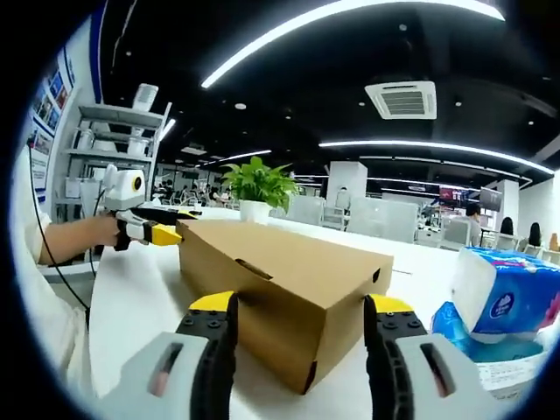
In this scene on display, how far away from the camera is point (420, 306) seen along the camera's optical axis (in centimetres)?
22.4

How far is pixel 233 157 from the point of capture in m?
5.236

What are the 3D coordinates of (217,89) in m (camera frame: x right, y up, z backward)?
(-1.296, 2.093, -2.394)

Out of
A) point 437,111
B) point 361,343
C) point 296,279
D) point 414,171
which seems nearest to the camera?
point 296,279

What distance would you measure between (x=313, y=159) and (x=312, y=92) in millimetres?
2905

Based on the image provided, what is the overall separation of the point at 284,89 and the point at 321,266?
2.990m

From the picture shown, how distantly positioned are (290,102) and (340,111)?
34.34 inches

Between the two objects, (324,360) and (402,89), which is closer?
(324,360)

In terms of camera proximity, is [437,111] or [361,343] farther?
[437,111]

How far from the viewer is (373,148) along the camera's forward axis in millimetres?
4165

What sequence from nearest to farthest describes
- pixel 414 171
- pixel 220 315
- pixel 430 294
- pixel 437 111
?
pixel 220 315 → pixel 430 294 → pixel 437 111 → pixel 414 171

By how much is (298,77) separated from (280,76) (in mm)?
263

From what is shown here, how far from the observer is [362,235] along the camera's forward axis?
1065 millimetres

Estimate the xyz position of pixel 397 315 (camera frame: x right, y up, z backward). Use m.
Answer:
(0.051, -0.051, -0.071)

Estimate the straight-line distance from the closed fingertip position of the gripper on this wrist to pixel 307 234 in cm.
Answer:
76.5

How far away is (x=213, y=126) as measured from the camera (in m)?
3.773

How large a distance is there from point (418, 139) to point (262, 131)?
348.8 cm

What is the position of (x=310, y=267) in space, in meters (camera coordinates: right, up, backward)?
(0.012, -0.039, -0.129)

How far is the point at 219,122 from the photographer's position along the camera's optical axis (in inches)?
142.13

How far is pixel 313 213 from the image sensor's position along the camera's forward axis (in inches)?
82.17

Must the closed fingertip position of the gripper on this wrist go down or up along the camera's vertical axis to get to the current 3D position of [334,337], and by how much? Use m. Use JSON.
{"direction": "down", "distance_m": 0.020}

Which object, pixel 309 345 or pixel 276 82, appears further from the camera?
pixel 276 82

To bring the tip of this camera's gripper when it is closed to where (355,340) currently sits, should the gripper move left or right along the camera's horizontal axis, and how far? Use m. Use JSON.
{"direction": "right", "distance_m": 0.048}

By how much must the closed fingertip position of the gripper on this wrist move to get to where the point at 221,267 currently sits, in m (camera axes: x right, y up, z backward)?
(-0.071, 0.011, -0.013)

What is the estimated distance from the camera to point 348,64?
63.67 inches

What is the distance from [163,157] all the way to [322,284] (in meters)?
6.524

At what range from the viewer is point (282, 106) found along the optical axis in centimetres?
289.4
